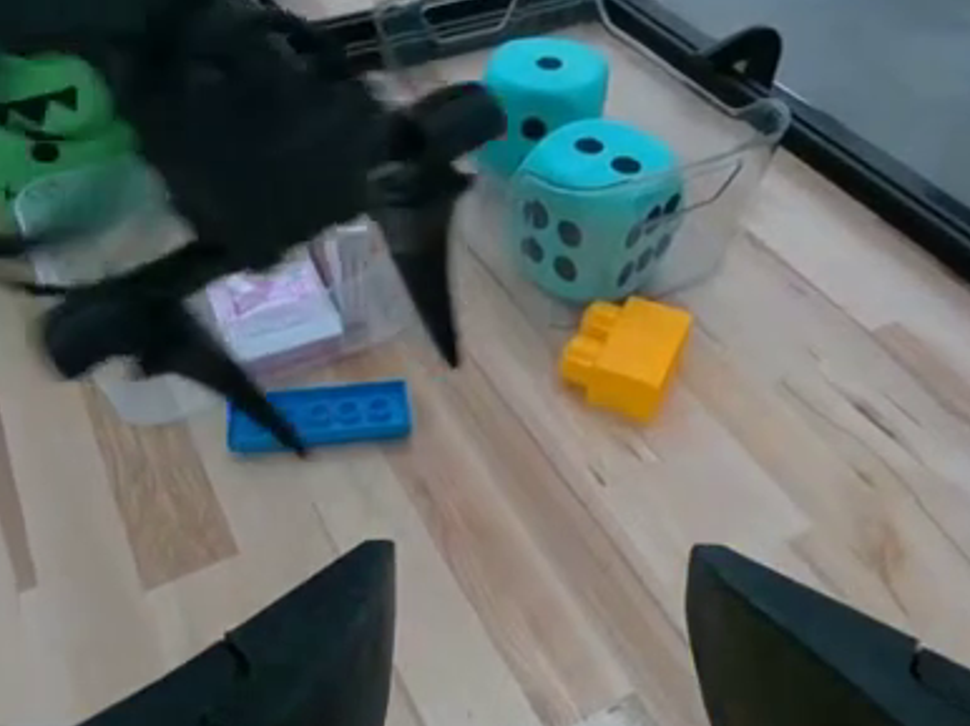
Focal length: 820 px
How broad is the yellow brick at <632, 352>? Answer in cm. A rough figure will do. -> 6 centimetres
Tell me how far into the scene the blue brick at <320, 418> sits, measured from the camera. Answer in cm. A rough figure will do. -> 44 centimetres
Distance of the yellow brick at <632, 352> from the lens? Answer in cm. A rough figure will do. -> 45 centimetres
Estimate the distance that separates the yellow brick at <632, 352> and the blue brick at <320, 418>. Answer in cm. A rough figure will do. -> 17 centimetres
